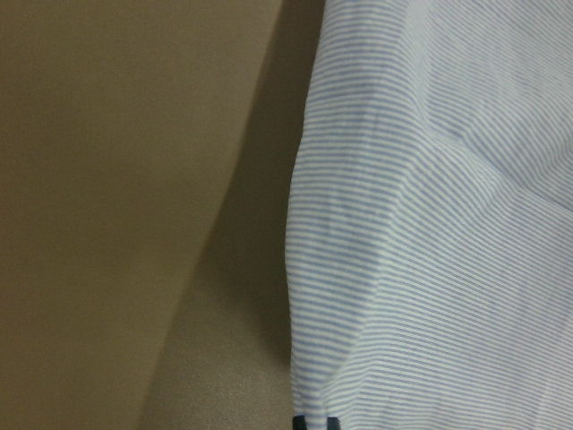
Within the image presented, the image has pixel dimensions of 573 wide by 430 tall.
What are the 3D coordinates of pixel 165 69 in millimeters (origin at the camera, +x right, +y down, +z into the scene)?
(-49, -60, 169)

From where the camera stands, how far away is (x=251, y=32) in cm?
17.9

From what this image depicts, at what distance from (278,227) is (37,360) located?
0.372 ft

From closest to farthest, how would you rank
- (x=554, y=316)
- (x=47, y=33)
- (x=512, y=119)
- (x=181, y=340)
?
(x=47, y=33) < (x=181, y=340) < (x=512, y=119) < (x=554, y=316)

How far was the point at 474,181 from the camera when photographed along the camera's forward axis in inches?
8.15

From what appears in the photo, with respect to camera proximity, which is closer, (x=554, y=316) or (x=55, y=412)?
(x=55, y=412)

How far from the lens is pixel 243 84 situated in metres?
0.180

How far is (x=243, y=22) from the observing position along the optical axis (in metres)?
0.177

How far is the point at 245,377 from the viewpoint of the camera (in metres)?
0.198

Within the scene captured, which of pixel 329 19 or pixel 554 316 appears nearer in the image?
pixel 329 19

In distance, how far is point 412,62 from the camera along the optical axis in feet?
0.583

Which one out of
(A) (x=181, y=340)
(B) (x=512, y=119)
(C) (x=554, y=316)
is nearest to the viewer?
(A) (x=181, y=340)

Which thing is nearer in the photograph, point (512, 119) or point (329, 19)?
point (329, 19)

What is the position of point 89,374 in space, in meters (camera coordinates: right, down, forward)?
(-0.083, 0.066, 0.174)

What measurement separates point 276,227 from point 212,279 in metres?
0.037

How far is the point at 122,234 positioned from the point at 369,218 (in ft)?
0.330

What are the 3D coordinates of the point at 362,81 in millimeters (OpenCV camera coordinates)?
(30, -54, 165)

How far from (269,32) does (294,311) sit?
0.390ft

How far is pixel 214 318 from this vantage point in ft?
0.621

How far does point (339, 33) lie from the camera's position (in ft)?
0.557

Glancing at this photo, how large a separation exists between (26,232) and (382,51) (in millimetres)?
156

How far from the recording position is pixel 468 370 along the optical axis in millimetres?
234

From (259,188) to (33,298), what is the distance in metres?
0.101
